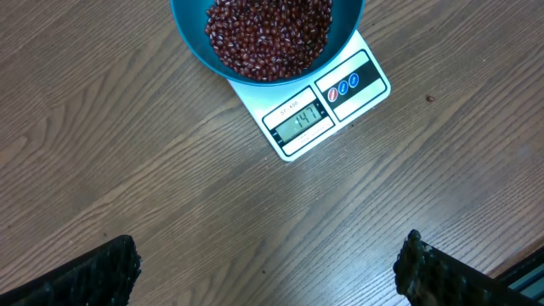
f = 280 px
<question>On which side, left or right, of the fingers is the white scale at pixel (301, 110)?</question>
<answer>right</answer>
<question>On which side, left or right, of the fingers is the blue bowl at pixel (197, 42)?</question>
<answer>left</answer>
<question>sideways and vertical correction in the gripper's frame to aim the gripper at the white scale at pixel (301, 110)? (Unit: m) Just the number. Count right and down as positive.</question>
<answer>0.033, 0.024</answer>
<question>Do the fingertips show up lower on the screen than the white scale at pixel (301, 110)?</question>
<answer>Yep</answer>
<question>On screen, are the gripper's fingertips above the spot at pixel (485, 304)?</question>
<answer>Yep</answer>
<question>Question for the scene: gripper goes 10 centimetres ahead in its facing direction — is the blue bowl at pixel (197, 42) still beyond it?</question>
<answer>Yep</answer>
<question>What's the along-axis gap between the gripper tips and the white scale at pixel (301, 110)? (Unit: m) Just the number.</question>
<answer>0.239</answer>
